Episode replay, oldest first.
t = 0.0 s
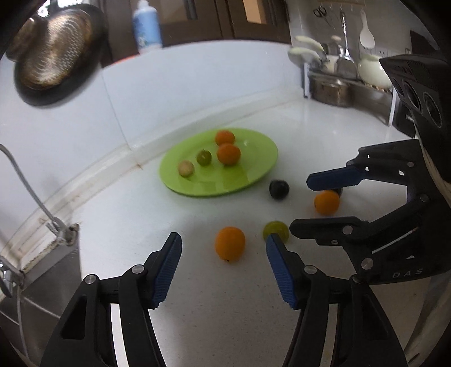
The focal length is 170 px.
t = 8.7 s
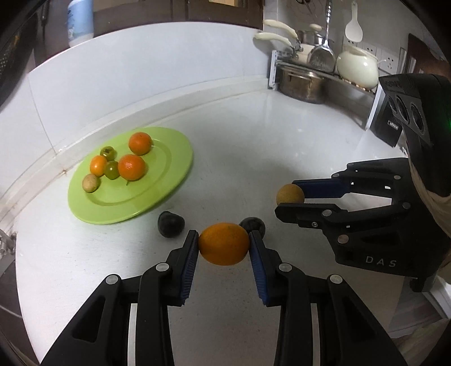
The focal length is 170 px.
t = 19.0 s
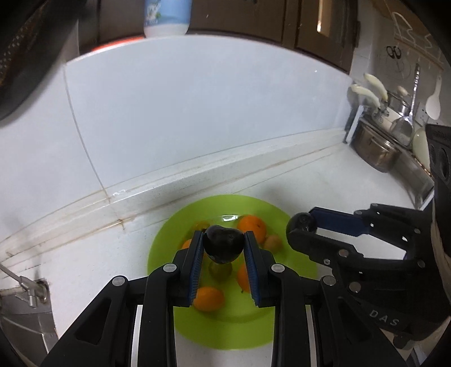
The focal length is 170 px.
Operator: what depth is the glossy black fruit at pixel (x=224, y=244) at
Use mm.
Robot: 105 mm
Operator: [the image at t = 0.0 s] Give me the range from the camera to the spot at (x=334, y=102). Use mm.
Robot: 518 mm
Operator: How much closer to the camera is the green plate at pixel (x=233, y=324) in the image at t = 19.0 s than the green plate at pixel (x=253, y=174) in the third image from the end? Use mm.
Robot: 103 mm
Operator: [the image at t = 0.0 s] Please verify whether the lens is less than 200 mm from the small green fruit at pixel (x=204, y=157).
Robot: No
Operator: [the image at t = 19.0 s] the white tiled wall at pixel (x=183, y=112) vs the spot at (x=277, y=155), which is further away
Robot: The spot at (x=277, y=155)
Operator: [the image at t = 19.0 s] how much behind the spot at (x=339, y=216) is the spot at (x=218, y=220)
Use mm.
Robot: 136 mm
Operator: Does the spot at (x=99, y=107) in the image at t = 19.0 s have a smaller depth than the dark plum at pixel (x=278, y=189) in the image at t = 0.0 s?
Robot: Yes
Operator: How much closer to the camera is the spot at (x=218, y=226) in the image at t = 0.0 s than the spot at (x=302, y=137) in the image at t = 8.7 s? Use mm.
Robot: 106 mm
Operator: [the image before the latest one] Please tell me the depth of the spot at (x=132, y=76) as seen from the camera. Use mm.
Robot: 277 mm
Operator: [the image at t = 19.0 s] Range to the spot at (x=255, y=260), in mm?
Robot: 85 mm
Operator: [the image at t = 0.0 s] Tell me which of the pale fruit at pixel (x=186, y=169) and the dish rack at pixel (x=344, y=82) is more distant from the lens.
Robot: The dish rack
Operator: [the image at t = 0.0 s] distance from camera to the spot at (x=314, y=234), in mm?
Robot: 101 mm
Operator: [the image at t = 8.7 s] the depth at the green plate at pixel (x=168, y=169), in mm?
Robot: 231 mm
